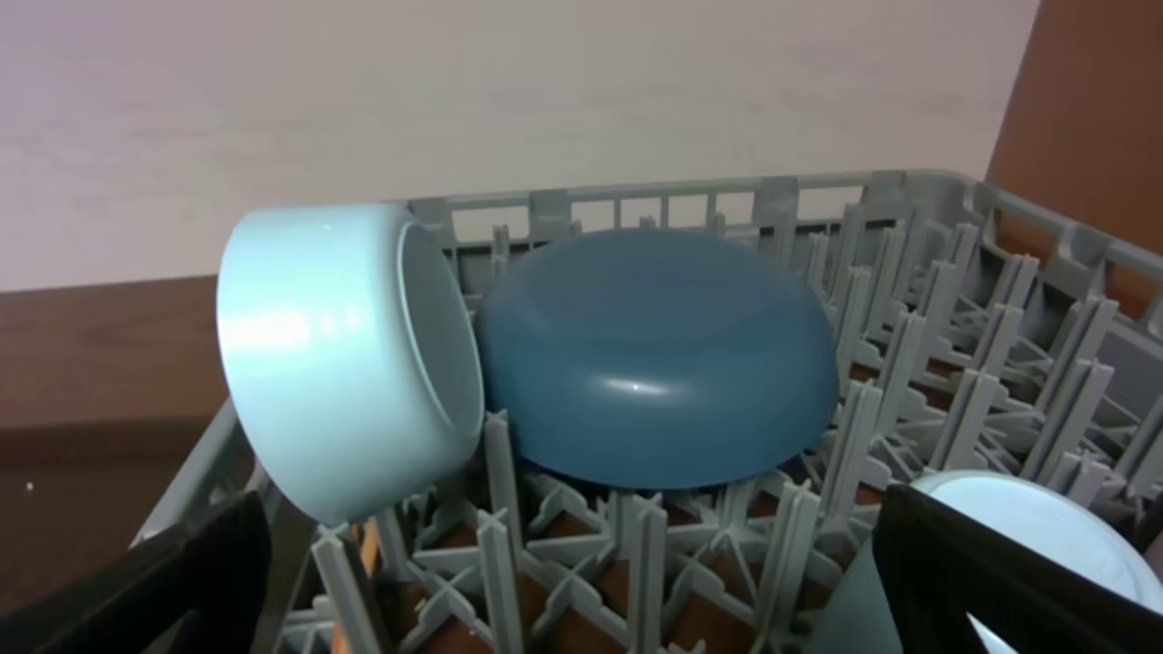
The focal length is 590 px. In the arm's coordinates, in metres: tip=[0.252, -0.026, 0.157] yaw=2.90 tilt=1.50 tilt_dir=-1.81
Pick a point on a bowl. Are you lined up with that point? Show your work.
Bowl: pixel (347, 366)
Spot straight below the gripper: below the image
Offset right in the image ≈ -0.064 m
Offset up in the image ≈ 0.072 m
Image right, in the arm's axes = (cos(yaw), sin(yaw)) = (cos(2.90), sin(2.90)) = (-0.971, 0.239)
Image up, in the arm's axes = (-sin(yaw), cos(yaw)) = (-0.239, -0.971)
Move = offset right * image right + offset up * image up = -0.064 * (-0.971, 0.239) + 0.072 * (-0.239, -0.971) = (0.045, -0.085) m
New position = tip + move = (0.252, -0.026) + (0.045, -0.085) = (0.297, -0.111) m
Distance to move = sqrt(0.045^2 + (-0.085)^2) = 0.096 m
Lined up (within 0.02 m)? 0.096 >= 0.02, so no
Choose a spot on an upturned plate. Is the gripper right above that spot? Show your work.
Upturned plate: pixel (655, 366)
Spot straight below the gripper: below the image
Offset right in the image ≈ 0.029 m
Offset up in the image ≈ 0.142 m
Image right, in the arm's axes = (cos(yaw), sin(yaw)) = (cos(2.90), sin(2.90)) = (-0.971, 0.239)
Image up, in the arm's axes = (-sin(yaw), cos(yaw)) = (-0.239, -0.971)
Move = offset right * image right + offset up * image up = 0.029 * (-0.971, 0.239) + 0.142 * (-0.239, -0.971) = (-0.062, -0.131) m
New position = tip + move = (0.252, -0.026) + (-0.062, -0.131) = (0.190, -0.157) m
Distance to move = sqrt((-0.062)^2 + (-0.131)^2) = 0.145 m
Lined up (within 0.02 m)? 0.145 >= 0.02, so no
